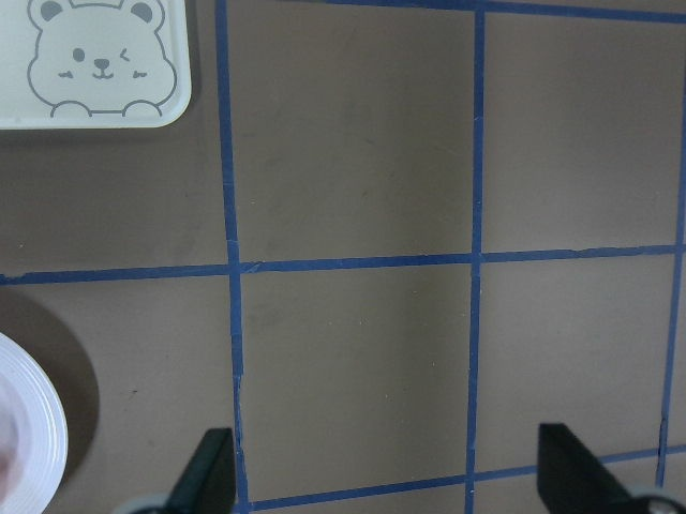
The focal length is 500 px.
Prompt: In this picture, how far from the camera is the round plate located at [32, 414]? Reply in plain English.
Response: About 41.8 cm from the camera.

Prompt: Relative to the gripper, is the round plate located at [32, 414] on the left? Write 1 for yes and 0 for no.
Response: 1

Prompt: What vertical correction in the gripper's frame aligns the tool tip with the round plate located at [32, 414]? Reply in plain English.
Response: It's 10.4 cm down.

